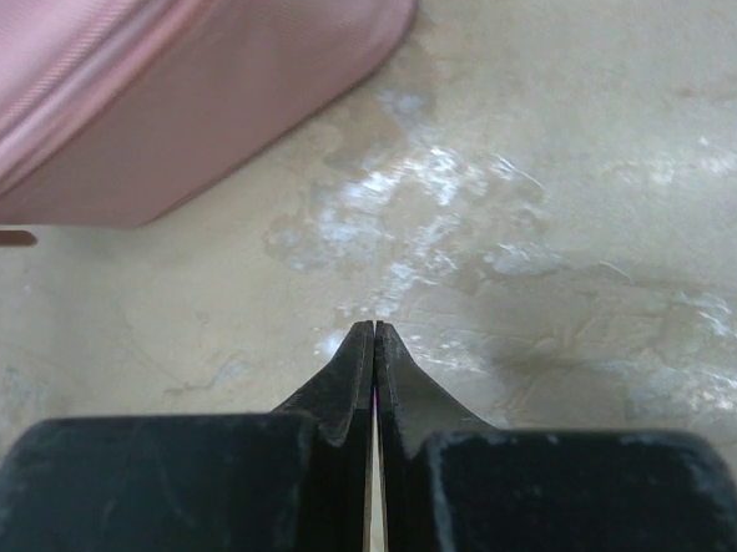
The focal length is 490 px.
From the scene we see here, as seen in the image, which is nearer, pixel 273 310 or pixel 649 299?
pixel 649 299

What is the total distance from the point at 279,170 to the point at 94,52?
0.094 meters

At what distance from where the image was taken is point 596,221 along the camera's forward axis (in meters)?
0.159

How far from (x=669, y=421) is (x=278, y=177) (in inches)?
7.03

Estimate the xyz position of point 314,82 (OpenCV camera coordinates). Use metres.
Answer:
(-0.020, -0.072, 0.184)

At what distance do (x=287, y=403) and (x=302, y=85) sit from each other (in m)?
0.133

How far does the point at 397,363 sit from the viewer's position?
0.351ft

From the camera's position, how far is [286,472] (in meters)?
0.033

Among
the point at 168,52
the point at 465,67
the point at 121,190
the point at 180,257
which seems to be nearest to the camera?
the point at 168,52

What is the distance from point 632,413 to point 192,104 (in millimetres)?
179

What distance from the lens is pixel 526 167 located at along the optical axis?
0.169m

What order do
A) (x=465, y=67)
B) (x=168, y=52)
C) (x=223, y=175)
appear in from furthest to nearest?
(x=223, y=175)
(x=465, y=67)
(x=168, y=52)

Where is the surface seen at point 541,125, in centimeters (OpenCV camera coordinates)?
(5.9, -5.2, 16.6)

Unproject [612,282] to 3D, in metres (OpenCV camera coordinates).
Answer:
(0.080, 0.002, 0.157)

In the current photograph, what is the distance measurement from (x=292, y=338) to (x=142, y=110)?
0.366ft

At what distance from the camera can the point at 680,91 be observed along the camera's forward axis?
14.5 centimetres

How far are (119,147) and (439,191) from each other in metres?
0.118

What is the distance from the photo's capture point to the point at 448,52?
0.594 feet

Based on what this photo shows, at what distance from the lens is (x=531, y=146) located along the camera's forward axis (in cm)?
16.8

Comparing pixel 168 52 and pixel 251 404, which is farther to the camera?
pixel 251 404

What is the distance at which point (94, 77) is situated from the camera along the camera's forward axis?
14.3 cm

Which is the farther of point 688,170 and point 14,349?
point 14,349

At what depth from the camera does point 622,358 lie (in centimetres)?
15.6
